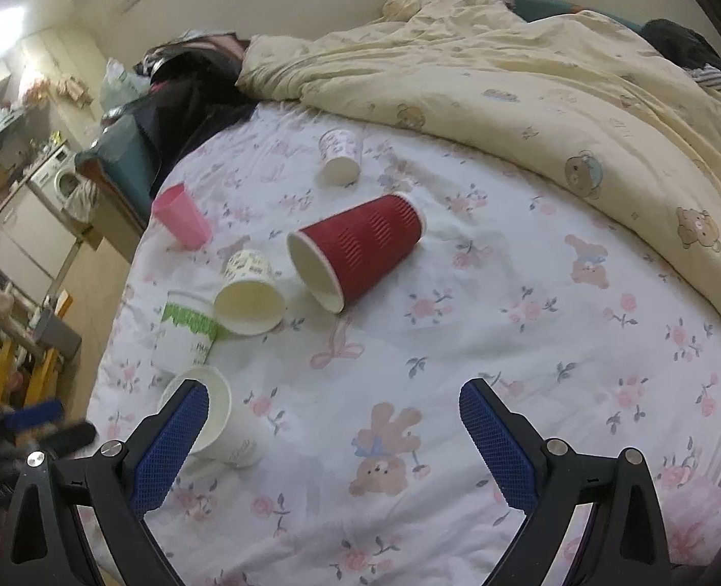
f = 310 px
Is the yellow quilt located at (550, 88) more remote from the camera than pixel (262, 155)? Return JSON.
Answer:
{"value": false}
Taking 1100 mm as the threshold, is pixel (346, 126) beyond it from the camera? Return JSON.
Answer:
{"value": false}
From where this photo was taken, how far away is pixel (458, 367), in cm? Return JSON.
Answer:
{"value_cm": 24.8}
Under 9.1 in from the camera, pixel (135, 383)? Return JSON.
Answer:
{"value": false}
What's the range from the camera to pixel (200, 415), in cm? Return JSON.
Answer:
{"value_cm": 9.9}
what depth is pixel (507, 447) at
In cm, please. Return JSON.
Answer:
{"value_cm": 7.5}
